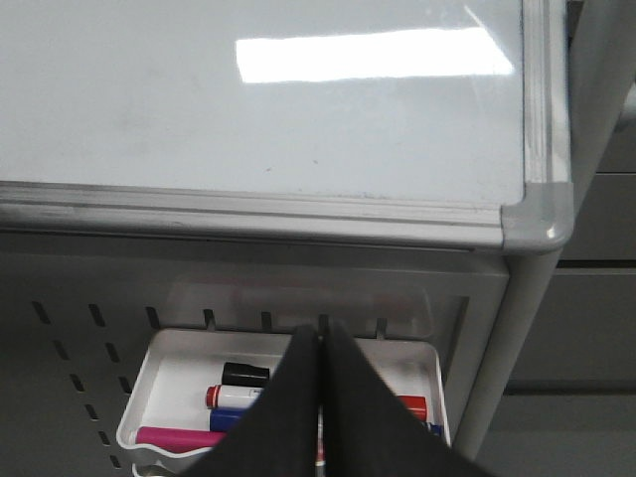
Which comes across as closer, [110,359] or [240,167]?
[240,167]

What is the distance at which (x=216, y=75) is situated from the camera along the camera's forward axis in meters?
0.235

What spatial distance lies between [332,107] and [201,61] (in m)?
0.068

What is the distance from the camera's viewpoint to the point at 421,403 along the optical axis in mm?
323

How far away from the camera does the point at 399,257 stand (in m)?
0.284

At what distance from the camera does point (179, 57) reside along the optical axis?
0.777ft

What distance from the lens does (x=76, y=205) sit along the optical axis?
0.730 feet

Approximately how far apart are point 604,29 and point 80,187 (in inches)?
9.38

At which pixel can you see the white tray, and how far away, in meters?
(160, 373), 0.343 meters

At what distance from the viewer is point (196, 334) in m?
0.349

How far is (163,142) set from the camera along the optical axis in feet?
0.753

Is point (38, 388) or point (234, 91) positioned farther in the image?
point (38, 388)

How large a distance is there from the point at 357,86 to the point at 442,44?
46mm

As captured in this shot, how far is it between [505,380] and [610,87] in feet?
0.699

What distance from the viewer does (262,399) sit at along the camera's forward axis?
0.080 meters

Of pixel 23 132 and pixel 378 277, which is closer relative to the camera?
pixel 23 132

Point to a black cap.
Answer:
[245, 374]

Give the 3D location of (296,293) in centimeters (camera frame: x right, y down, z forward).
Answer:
(-1.7, 4.3, 32.1)

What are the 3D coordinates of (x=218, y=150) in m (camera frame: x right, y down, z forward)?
(-0.049, -0.036, 0.229)
